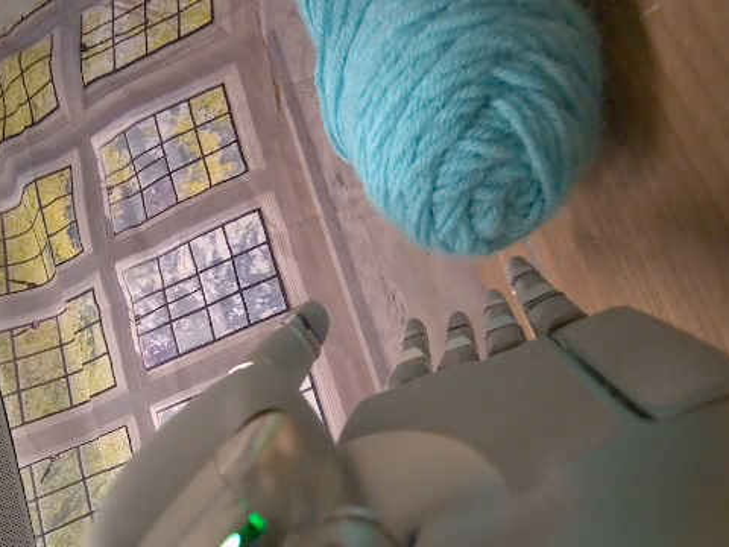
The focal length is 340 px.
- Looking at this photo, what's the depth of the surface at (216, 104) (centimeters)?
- about 64.0 centimeters
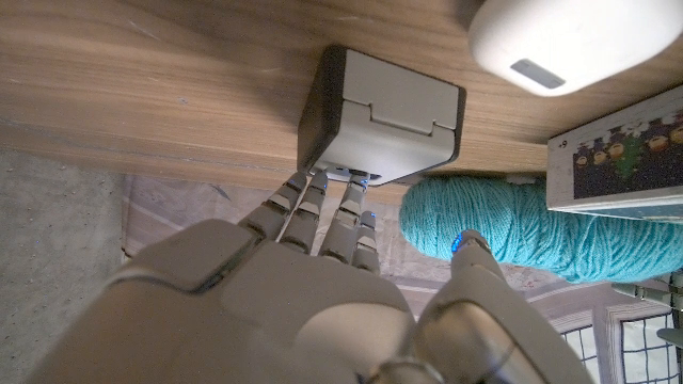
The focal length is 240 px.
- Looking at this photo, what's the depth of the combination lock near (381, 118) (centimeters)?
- about 12.3 centimeters
